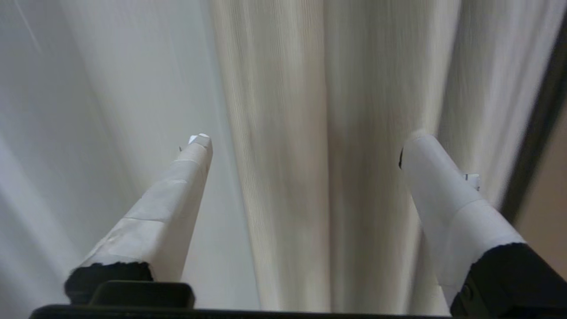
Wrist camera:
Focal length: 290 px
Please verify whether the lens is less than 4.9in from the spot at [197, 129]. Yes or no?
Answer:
No
